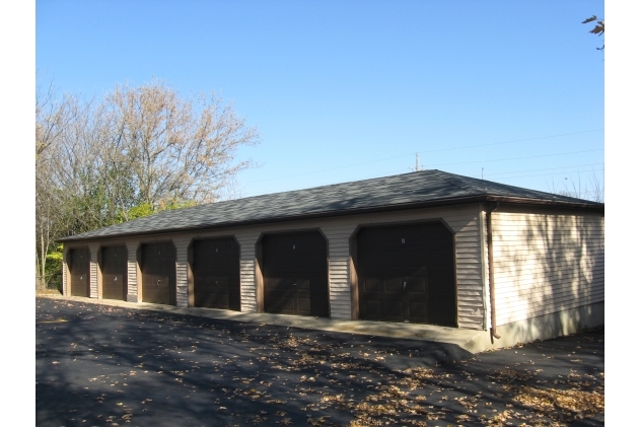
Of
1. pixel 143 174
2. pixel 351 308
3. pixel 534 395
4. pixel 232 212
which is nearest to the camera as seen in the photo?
pixel 534 395

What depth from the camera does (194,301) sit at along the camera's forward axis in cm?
2055

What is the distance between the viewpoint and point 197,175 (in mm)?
43656

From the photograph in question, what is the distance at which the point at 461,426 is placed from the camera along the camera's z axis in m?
6.38

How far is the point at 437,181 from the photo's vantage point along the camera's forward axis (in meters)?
15.1

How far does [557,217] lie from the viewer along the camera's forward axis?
14727mm

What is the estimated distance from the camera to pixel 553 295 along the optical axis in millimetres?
14242

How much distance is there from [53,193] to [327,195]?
24.5m

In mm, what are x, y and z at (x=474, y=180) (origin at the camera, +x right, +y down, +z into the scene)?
(4221, -916, 15328)

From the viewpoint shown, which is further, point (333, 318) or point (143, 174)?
point (143, 174)

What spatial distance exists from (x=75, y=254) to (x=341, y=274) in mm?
19290

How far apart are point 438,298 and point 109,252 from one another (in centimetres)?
1803

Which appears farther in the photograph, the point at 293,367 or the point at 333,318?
the point at 333,318

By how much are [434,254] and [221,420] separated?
7.59 m

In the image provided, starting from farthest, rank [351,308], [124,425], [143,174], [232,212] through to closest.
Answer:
[143,174] → [232,212] → [351,308] → [124,425]

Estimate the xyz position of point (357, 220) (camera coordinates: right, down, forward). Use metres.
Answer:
(0.99, 0.19, 14.73)

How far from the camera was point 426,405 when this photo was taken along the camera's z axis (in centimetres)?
733

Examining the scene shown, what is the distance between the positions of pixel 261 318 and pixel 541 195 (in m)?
8.81

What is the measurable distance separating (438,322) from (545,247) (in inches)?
140

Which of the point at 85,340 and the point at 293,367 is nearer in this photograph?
the point at 293,367

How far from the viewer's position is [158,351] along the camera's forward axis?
11773 millimetres

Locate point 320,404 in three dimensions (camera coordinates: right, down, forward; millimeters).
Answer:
(0, 2527, 7418)

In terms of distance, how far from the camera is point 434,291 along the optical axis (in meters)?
13.1
